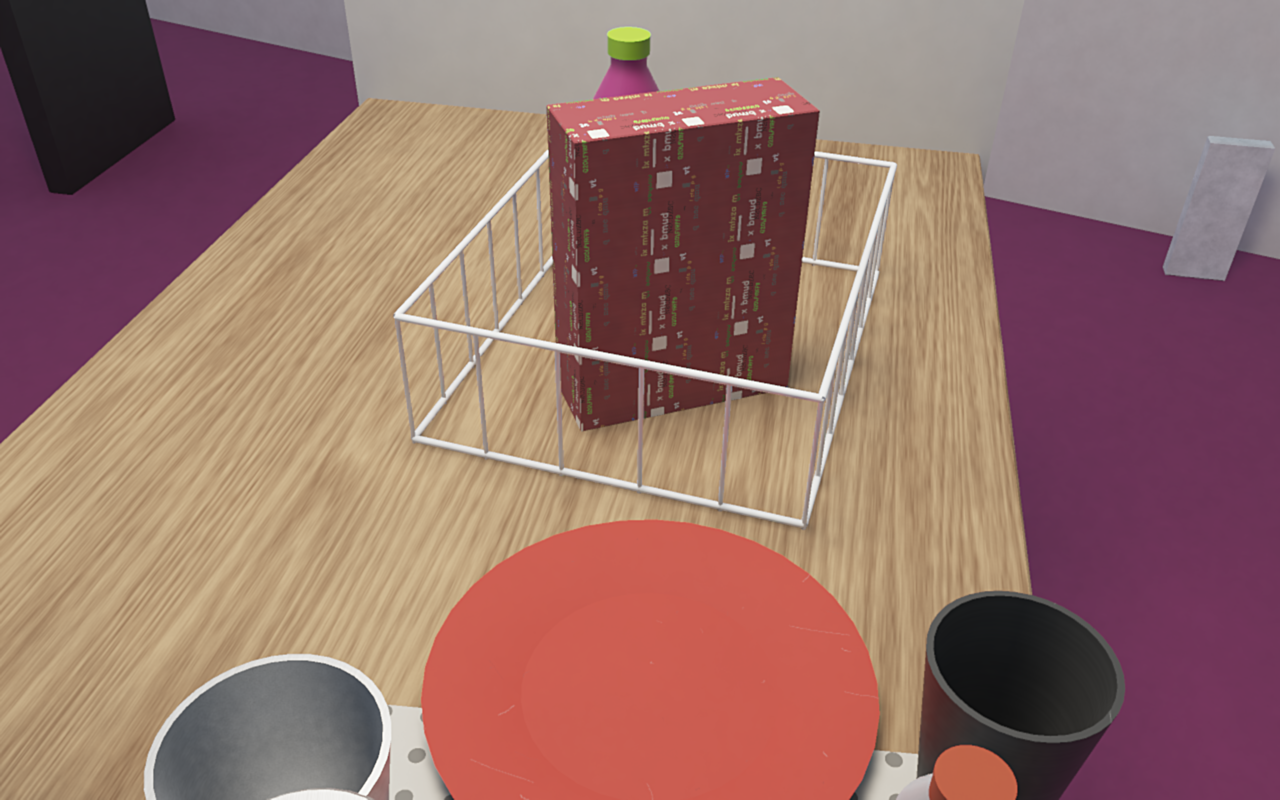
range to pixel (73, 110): 114.0 inches
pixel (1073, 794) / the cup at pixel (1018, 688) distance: 46.0 inches
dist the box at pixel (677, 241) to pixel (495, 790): 13.5 inches
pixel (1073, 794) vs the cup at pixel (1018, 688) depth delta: 39.7 inches
